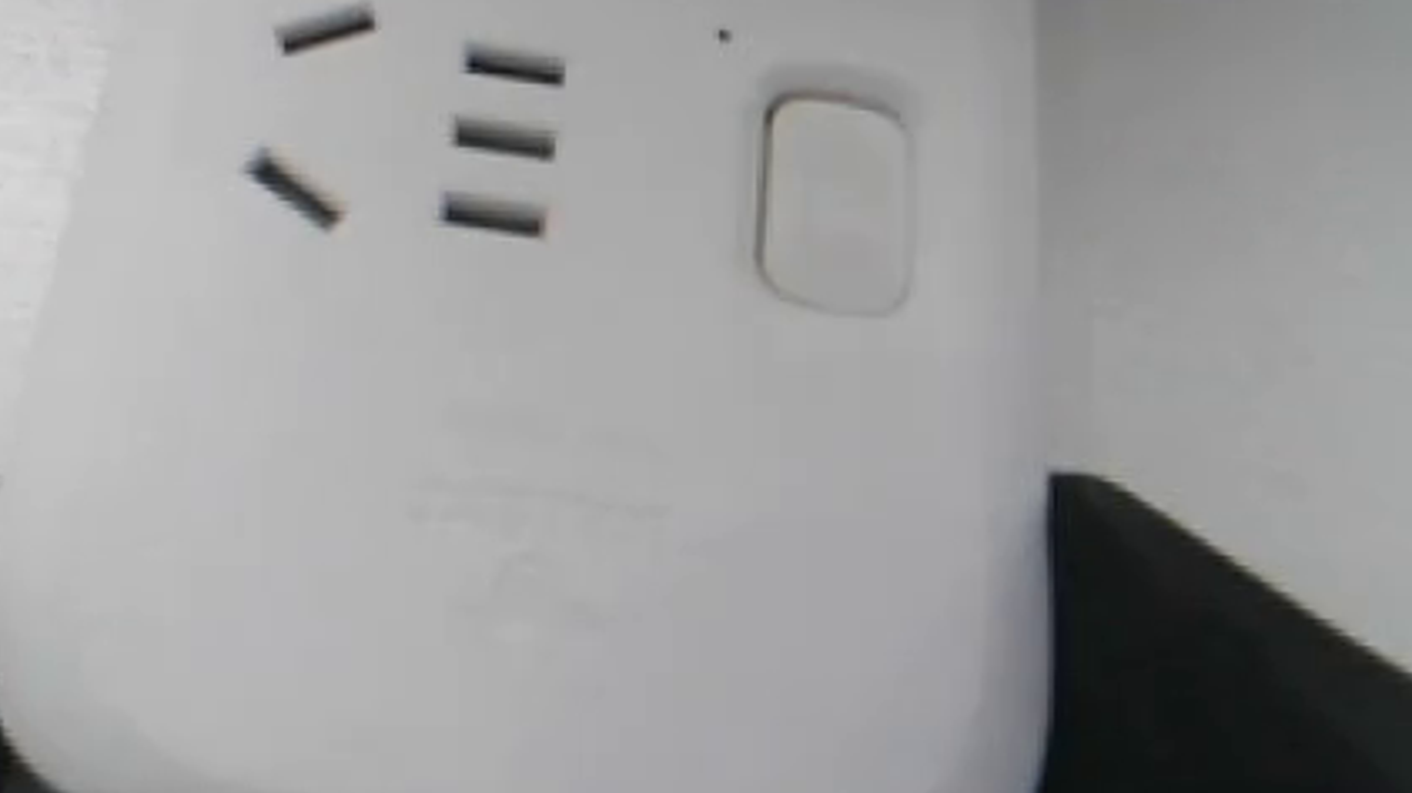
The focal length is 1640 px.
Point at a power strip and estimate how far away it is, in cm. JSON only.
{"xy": [523, 496], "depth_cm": 10.8}
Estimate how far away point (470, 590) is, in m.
0.105
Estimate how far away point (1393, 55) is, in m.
0.166
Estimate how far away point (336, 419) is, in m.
0.109
